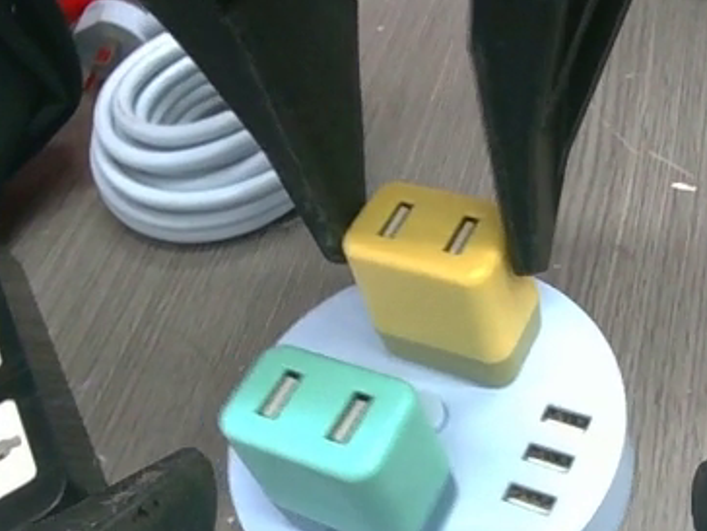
Treating the image as a 2D array with row 0 at the bottom, is the yellow plug near (424, 244) in a lower-numbered row than the teal plug near (327, 428)?
1: no
2: yes
-> 1: no
If y increases upward from the bottom of the image, is the y of the yellow plug near (424, 244) minus the y of the teal plug near (327, 428) negative or positive?
1: positive
2: negative
-> 1: positive
